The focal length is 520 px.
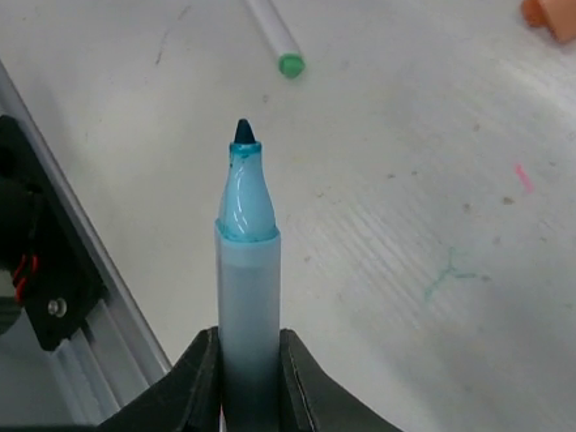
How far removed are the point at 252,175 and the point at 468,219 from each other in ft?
0.436

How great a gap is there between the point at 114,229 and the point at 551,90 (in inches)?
10.23

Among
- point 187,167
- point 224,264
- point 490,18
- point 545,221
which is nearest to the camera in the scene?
point 224,264

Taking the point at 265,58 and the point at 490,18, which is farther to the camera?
the point at 265,58

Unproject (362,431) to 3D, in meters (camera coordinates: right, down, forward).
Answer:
(0.011, 0.033, 0.077)

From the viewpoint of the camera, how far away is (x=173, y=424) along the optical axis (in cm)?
7.8

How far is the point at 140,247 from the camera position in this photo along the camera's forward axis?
1.050 feet

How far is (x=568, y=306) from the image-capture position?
19.1 centimetres

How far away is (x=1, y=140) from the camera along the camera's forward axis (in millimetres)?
405

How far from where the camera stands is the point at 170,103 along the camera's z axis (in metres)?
0.322

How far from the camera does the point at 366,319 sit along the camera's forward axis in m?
0.232

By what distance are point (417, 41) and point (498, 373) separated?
0.147 meters

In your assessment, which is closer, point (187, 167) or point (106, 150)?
point (187, 167)

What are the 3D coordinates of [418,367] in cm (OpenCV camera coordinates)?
(5.5, 6.4, 21.7)

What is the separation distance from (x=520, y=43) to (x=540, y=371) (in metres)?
0.128

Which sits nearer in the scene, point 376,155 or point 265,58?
point 376,155

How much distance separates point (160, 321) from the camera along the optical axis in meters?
0.302

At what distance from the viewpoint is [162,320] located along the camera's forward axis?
0.301 m

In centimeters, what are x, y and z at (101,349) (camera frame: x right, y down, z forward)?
(-12.3, 8.8, 32.6)

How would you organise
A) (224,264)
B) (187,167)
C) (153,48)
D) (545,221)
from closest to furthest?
(224,264) → (545,221) → (187,167) → (153,48)

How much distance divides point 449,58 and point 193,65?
156 mm

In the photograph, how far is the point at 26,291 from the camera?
0.359 metres

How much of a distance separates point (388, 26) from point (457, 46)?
3.6 centimetres
